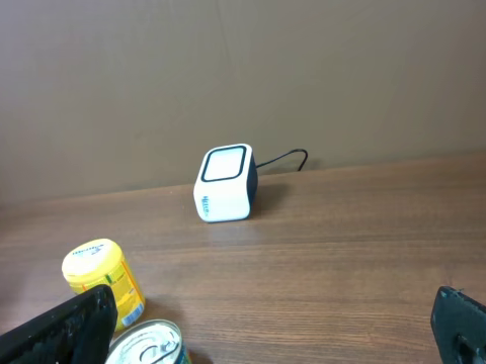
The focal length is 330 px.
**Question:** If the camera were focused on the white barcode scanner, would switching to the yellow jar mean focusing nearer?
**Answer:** yes

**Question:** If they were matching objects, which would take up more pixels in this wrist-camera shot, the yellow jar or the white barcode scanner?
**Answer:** the yellow jar

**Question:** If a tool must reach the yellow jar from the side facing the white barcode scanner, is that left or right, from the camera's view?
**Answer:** right

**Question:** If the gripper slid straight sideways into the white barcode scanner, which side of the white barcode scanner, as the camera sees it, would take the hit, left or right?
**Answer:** right

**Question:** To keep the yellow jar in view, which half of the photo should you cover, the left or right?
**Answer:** right

